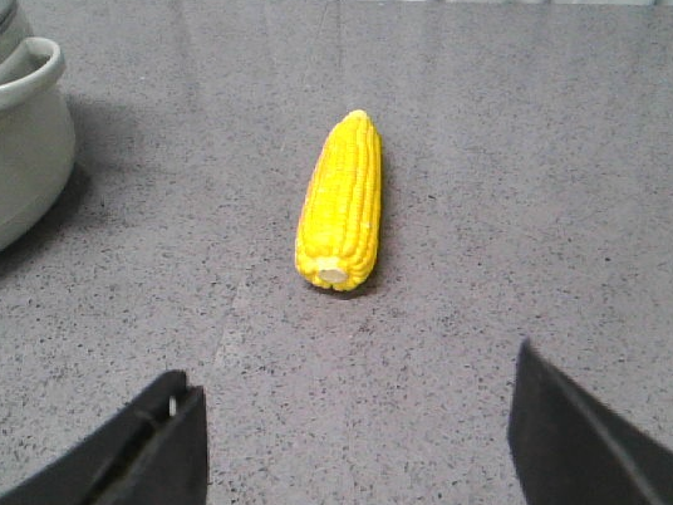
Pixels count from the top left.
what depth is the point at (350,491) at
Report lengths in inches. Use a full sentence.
The range from the camera to the point at (350,491) is 11.8 in.
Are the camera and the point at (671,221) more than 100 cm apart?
No
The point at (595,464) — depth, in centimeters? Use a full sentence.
From where the picture was taken, the point at (595,464) is about 8.1 cm away.
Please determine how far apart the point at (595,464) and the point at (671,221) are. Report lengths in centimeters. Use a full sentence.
The segment joining the point at (595,464) and the point at (671,221) has a length of 40.4 cm.
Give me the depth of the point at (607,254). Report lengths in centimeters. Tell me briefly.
The depth of the point at (607,254) is 41.0 cm.
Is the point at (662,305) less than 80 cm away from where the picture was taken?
Yes
